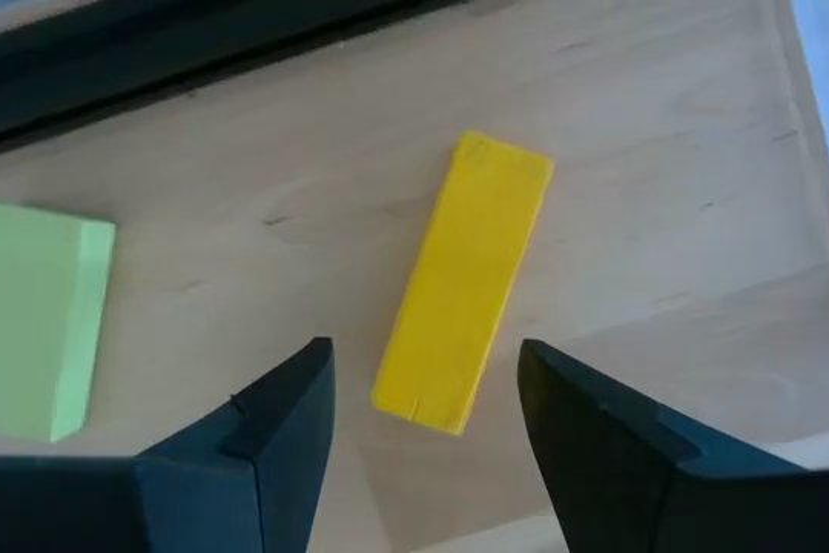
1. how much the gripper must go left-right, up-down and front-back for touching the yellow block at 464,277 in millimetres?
11 mm right; 14 mm up; 22 mm forward
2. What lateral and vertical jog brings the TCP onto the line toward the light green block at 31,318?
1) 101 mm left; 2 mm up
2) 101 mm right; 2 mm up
1
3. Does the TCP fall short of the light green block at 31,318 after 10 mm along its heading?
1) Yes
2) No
1
